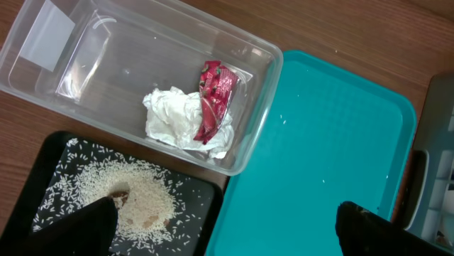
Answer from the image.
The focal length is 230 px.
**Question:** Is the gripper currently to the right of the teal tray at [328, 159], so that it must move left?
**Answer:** No

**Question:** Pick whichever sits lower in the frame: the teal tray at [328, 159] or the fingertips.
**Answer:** The fingertips

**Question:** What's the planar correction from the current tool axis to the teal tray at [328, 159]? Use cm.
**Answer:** 18.4cm right and 16.2cm down

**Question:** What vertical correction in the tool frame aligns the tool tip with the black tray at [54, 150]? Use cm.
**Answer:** 11.3cm down

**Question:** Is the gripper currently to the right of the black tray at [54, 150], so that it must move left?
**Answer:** Yes

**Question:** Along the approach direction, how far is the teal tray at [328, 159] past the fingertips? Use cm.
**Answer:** ~28.1cm

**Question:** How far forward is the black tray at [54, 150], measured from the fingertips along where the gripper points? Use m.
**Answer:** ~0.230m

